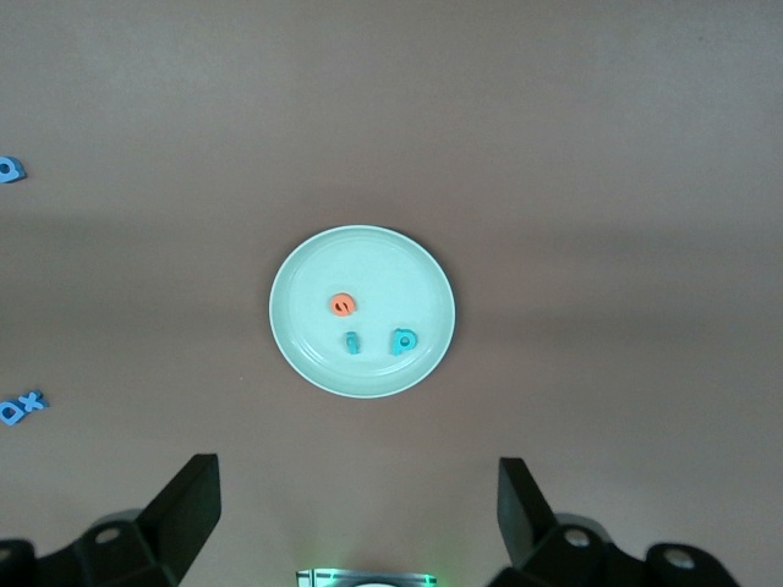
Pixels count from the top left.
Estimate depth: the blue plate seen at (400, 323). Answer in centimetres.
It's about 52.9 centimetres away.
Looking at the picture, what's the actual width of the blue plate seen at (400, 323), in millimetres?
Just about 198 millimetres.
